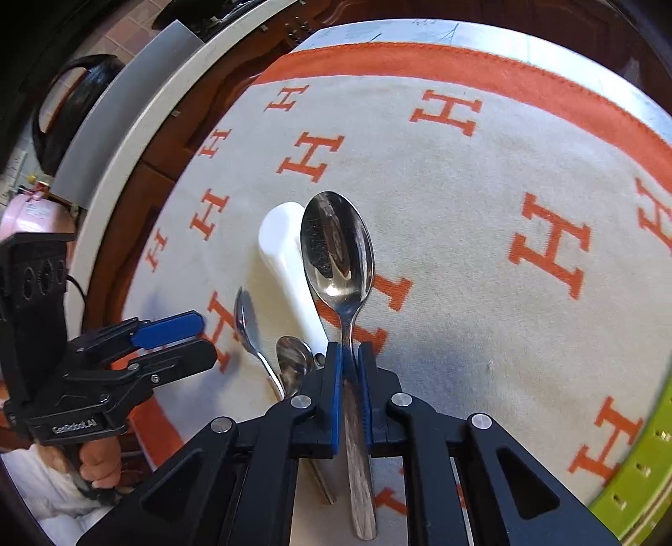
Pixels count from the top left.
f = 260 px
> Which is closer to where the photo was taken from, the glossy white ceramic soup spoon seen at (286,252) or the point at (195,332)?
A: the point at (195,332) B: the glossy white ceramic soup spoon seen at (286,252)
B
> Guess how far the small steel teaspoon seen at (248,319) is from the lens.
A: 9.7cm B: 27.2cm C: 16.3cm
C
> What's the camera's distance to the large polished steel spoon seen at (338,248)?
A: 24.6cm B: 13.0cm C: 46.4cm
B
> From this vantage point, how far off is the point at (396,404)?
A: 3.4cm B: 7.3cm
B
